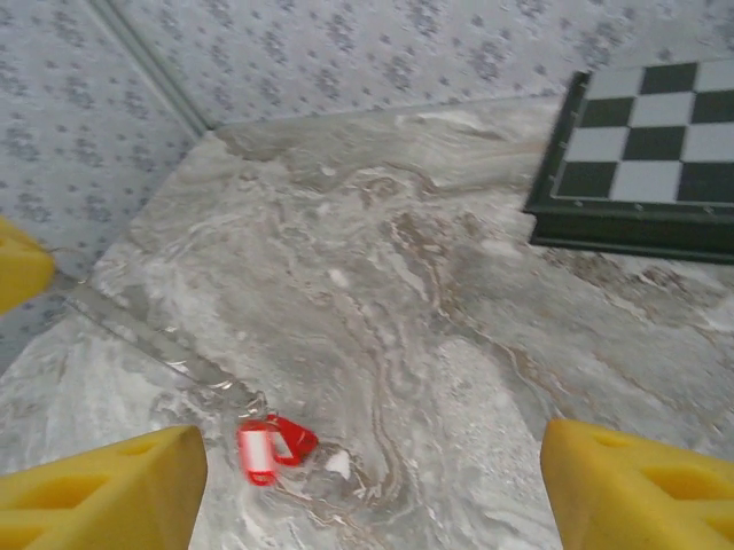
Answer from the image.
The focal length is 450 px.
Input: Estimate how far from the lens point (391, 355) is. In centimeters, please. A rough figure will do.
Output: 37 centimeters
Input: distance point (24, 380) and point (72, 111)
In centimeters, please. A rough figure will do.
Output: 40 centimeters
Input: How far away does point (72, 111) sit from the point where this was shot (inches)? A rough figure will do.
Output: 26 inches
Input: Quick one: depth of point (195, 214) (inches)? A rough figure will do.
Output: 25 inches
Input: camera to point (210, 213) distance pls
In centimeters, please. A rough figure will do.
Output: 62 centimeters
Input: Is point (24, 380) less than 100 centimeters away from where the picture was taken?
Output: yes
